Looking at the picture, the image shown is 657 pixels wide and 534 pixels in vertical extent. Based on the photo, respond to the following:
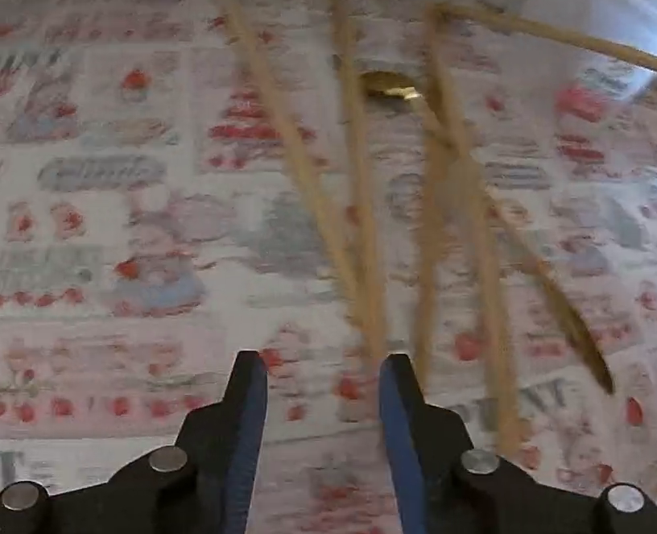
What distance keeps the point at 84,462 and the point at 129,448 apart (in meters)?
0.013

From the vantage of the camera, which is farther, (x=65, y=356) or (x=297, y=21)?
(x=297, y=21)

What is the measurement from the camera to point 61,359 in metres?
0.123

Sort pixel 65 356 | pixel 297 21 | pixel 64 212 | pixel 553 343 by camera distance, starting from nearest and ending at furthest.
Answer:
pixel 65 356, pixel 64 212, pixel 553 343, pixel 297 21

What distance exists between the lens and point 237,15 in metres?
0.218

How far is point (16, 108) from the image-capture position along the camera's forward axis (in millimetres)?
158

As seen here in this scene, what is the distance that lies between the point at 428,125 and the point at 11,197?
0.566 feet

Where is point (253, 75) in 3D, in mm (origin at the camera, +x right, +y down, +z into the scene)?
(-32, -82, 199)

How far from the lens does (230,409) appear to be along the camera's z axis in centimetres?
8.7

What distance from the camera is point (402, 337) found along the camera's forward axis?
0.156 m

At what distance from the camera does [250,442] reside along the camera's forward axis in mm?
87

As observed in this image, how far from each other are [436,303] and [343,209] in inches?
1.83

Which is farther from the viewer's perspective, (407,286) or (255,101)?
(255,101)

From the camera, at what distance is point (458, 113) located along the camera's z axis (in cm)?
22.4

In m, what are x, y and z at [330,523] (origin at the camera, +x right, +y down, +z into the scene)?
(0.001, 0.070, 0.122)

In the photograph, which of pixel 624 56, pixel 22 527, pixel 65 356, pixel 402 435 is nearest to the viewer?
pixel 22 527

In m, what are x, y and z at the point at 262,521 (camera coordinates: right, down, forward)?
(-0.017, 0.067, 0.118)

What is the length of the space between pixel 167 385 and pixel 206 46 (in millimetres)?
150

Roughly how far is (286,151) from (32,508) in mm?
151

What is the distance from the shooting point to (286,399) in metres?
0.137

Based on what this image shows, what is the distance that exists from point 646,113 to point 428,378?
0.293 m

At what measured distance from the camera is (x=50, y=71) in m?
0.172

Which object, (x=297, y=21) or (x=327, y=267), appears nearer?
(x=327, y=267)
